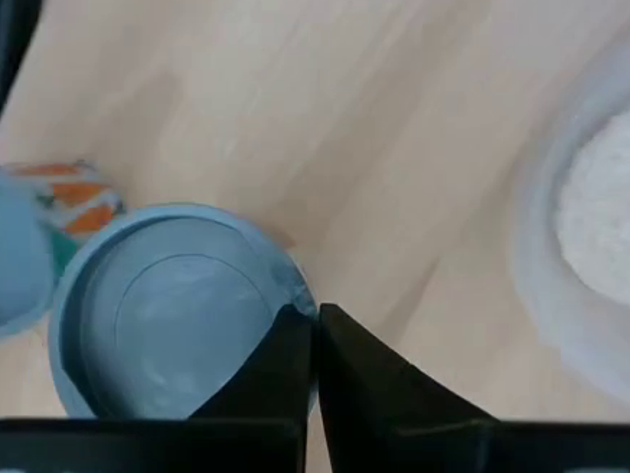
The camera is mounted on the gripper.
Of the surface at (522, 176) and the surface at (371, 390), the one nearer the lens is the surface at (371, 390).
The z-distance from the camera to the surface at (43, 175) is 6.6 inches.
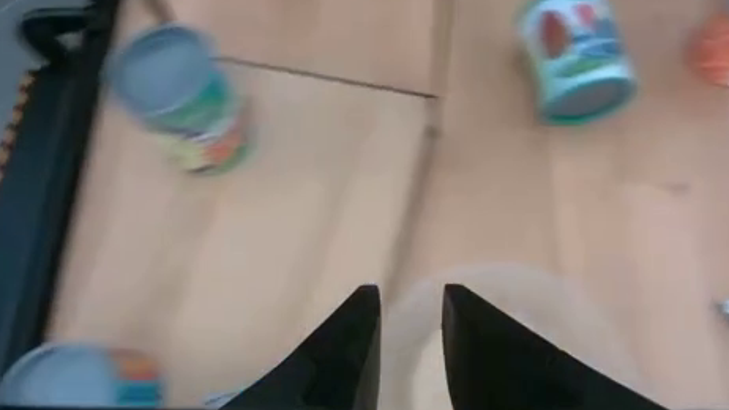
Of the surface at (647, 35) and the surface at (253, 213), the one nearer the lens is the surface at (253, 213).
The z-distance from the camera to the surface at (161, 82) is 11.9 inches.
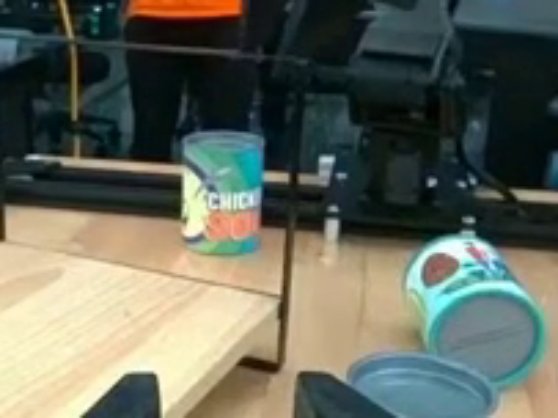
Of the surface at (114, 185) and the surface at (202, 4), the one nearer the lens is the surface at (114, 185).
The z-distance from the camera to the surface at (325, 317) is 23.4 inches.
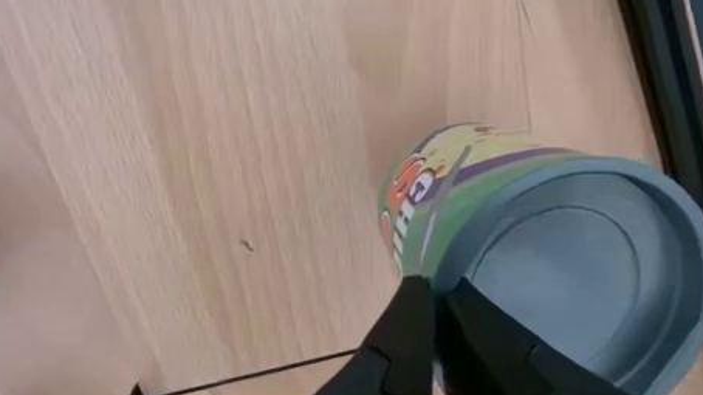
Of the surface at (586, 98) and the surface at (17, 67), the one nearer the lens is the surface at (17, 67).
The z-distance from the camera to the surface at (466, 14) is 7.9 inches.
